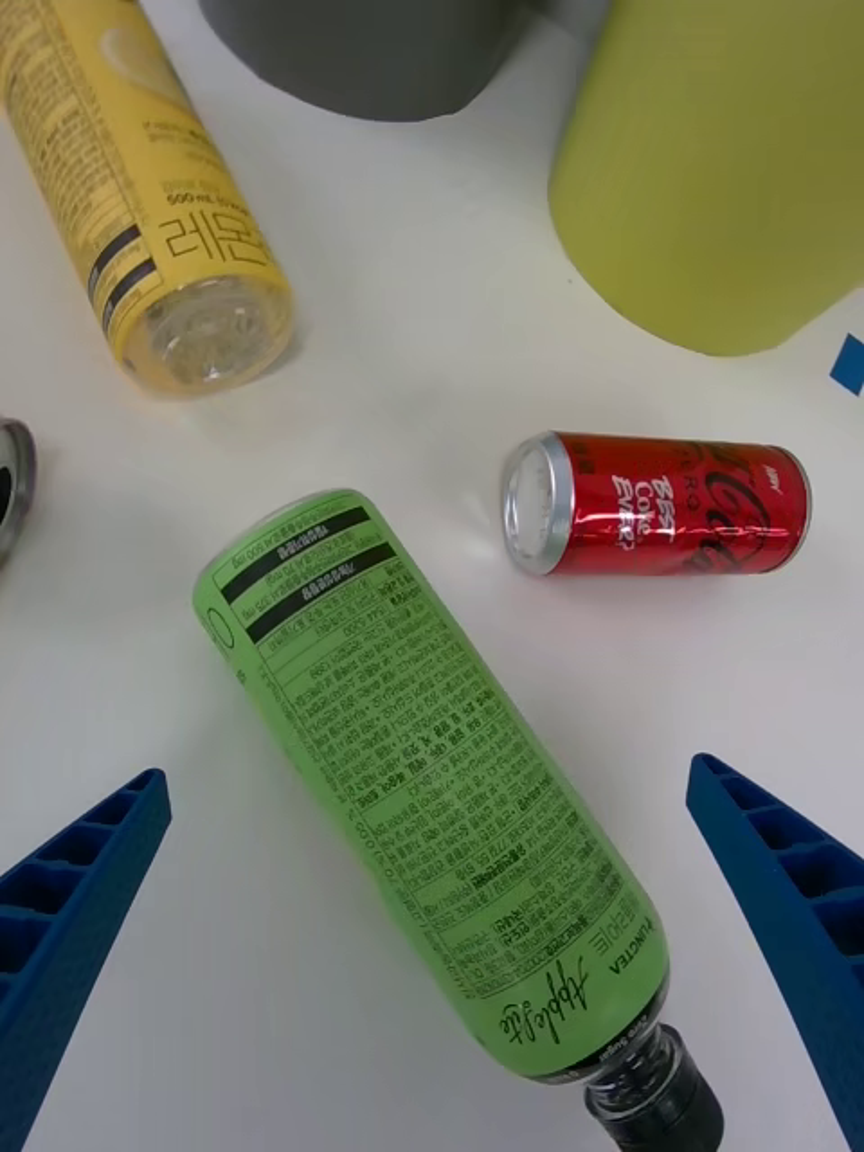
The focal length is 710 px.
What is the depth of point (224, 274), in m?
0.21
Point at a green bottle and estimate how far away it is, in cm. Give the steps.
Pixel: (422, 792)
Endpoints: (387, 904), (568, 784)
Size in pixels = √((568 − 387)² + (904 − 784)²) = 217 px
Real size ≈ 5.9 cm
Distance from the camera = focal length × real size ÷ size in pixels = 710 × 5.9 ÷ 217 = 19.3 cm
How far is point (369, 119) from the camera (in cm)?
33.8
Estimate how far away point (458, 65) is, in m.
0.33
